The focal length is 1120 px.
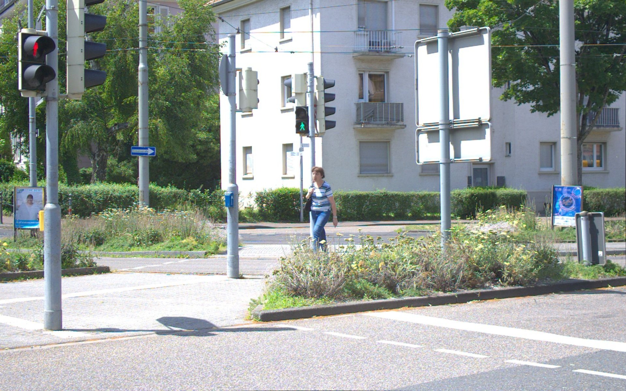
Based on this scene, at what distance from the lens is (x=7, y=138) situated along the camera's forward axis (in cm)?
5533

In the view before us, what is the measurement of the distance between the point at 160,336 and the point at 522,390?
385 cm

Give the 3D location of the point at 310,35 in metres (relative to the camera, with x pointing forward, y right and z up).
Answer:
(46.52, -0.01, 6.47)

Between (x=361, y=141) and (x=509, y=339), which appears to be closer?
(x=509, y=339)

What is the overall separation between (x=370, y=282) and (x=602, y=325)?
2721 mm

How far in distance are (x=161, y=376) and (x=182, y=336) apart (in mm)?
1988

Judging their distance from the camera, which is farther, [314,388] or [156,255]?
[156,255]

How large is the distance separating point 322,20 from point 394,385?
38327 mm

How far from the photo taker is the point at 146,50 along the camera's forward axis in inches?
1563

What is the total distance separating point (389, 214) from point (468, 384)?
3358 cm

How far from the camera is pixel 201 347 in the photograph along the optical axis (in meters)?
9.76

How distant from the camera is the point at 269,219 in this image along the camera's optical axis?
3939cm

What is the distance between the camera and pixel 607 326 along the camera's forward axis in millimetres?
11369

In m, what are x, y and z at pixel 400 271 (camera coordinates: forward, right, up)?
(13.47, 1.08, -0.96)

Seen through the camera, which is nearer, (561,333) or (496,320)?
(561,333)

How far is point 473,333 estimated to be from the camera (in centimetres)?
1096

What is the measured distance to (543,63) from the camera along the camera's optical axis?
35867 mm

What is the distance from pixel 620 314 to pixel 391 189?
1151 inches

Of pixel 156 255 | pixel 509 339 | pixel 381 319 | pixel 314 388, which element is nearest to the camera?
pixel 314 388

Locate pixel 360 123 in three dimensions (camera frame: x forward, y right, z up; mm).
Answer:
(45703, 2039, 2757)

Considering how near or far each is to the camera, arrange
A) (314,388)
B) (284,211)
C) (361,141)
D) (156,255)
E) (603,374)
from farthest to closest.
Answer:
(361,141) > (284,211) > (156,255) > (603,374) > (314,388)

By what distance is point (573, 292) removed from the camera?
14695 millimetres

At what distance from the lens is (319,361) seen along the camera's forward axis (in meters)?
9.02
